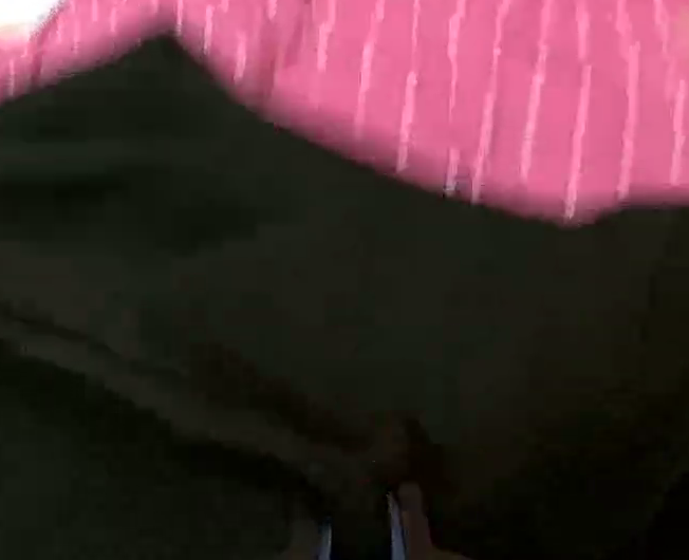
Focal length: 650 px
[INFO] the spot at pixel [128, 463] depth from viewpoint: 0.15 meters
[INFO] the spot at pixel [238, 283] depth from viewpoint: 0.16 meters
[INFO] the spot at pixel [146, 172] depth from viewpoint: 0.19 meters
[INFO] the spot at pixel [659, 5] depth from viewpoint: 0.22 meters
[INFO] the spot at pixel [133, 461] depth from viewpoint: 0.15 meters
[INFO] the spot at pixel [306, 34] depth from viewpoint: 0.24 meters
